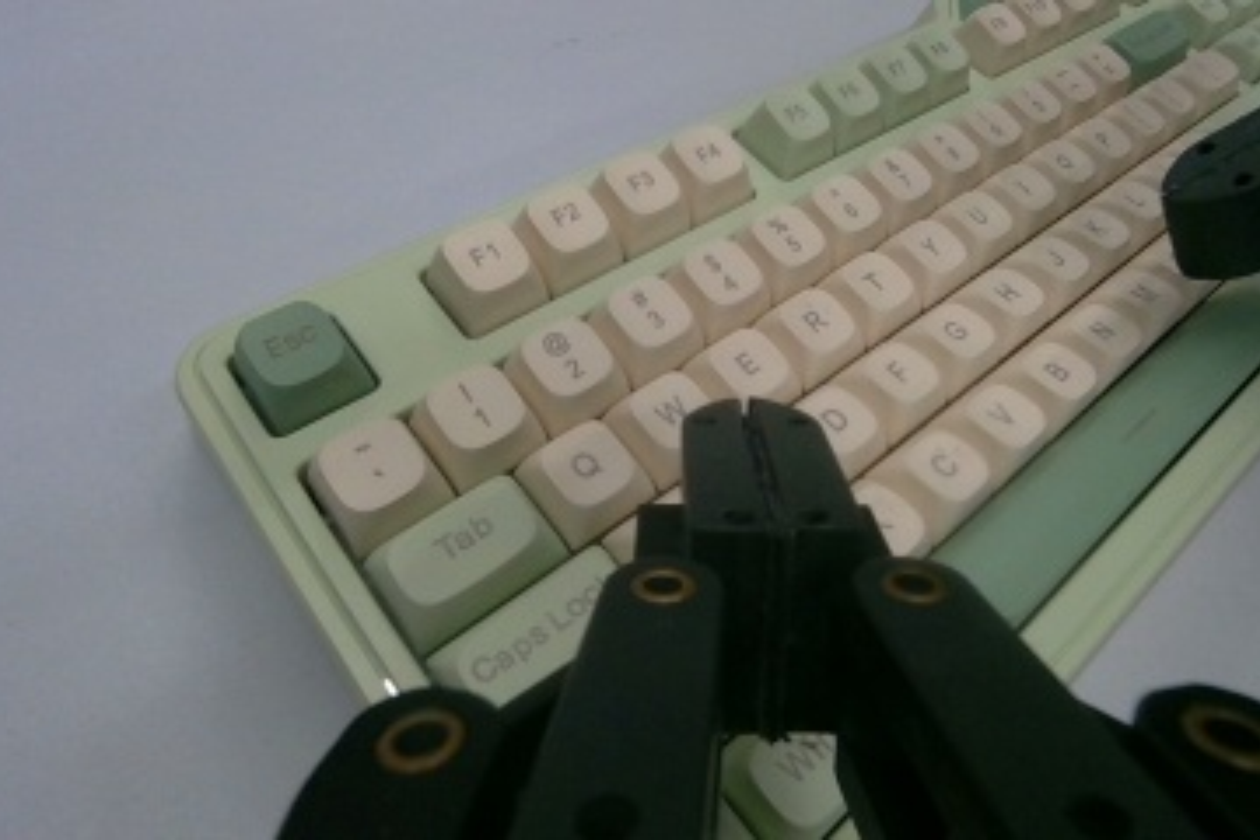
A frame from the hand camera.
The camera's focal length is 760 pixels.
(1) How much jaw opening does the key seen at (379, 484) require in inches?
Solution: ~0.7 inches
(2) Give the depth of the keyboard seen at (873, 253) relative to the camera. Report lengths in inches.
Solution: ~6.5 inches
